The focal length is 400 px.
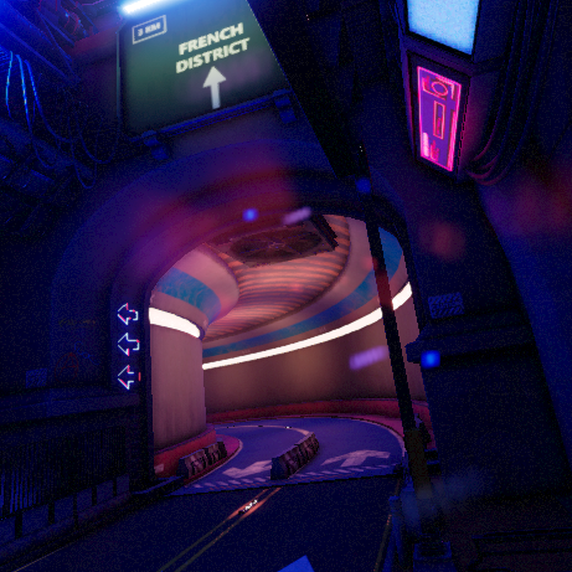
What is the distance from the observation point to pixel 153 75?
1545 centimetres

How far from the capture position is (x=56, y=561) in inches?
444

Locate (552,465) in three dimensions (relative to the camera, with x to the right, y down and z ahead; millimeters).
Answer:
(6385, 4296, 8949)

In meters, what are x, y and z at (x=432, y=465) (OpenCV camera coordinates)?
(4.77, 5.80, 12.51)

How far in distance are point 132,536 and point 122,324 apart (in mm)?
9131

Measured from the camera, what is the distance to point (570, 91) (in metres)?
8.40

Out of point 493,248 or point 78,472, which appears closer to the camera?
point 493,248

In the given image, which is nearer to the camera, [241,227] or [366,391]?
[241,227]

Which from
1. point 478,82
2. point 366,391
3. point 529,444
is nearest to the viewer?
point 478,82

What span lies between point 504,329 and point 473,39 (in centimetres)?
668

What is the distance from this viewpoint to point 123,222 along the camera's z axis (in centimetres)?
1718

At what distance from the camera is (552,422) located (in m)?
9.10

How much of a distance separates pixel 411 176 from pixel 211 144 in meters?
7.36

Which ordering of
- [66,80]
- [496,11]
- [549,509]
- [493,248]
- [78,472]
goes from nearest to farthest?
[496,11]
[549,509]
[493,248]
[78,472]
[66,80]

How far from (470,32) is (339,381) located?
38.2 metres

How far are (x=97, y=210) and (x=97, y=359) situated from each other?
19.8ft

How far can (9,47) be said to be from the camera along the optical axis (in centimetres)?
1587

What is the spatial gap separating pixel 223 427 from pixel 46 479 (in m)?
36.4

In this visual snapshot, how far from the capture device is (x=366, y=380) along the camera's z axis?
3624 centimetres

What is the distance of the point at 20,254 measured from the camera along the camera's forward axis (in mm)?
16797

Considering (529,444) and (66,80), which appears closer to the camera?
(529,444)

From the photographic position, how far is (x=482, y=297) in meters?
10.6

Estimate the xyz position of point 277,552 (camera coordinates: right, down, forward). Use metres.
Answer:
(-0.14, 5.93, 9.06)
